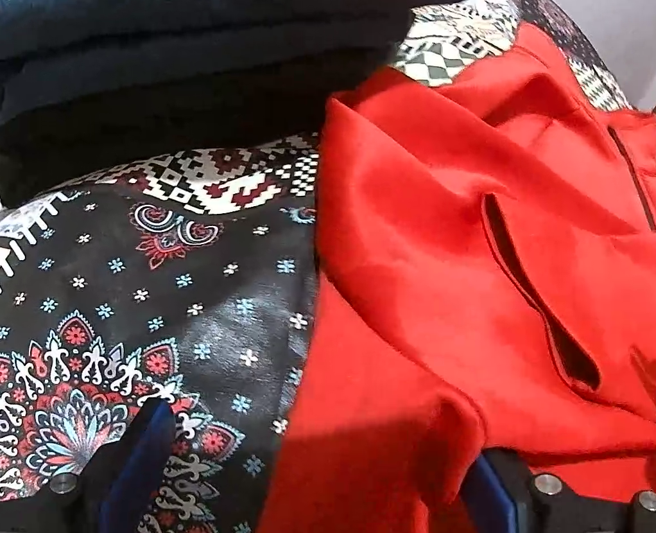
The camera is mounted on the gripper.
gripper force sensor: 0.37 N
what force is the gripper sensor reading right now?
the gripper force sensor reads 0.37 N.
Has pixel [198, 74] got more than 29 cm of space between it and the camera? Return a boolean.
False
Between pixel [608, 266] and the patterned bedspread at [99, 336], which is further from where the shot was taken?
pixel [608, 266]
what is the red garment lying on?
a dark patterned cover
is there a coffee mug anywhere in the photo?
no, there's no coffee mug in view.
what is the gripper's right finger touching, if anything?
it looks to be touching the red garment.
